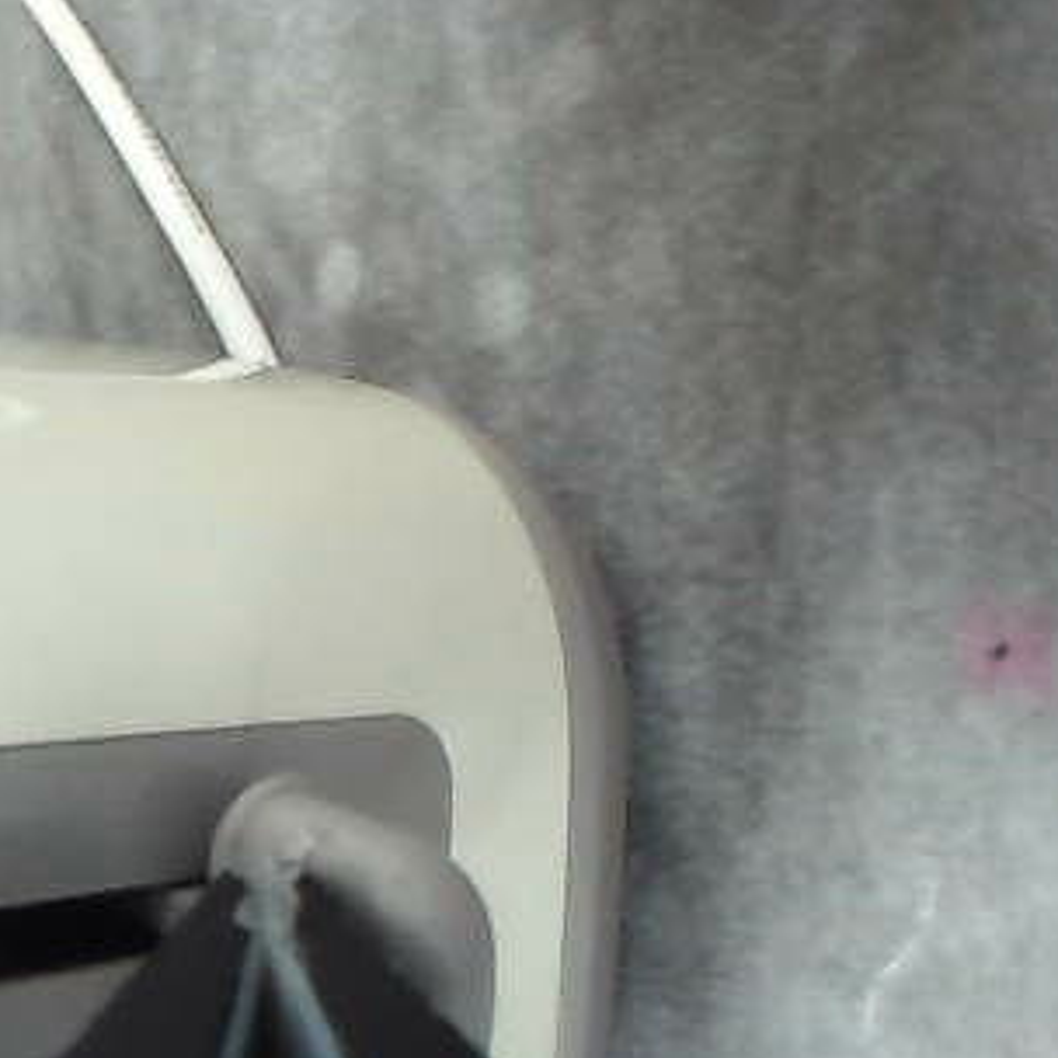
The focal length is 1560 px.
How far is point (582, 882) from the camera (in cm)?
18.9
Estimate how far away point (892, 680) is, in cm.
17.6
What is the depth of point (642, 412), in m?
0.20
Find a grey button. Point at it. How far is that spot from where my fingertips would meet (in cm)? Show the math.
Where the fingertips would meet: pixel (297, 904), depth ≈ 13.4 cm
Grey button: pixel (384, 857), depth ≈ 14.4 cm
Forward = object depth − fingertip depth = 14.4 − 13.4 = 1.0 cm
Right of the fingertips ≈ 0.8 cm
Down from the fingertips ≈ -0.2 cm
Total distance = √(forward² + right² + down²) = √(1.0² + 0.8² + (-0.2)²) = 1.3 cm
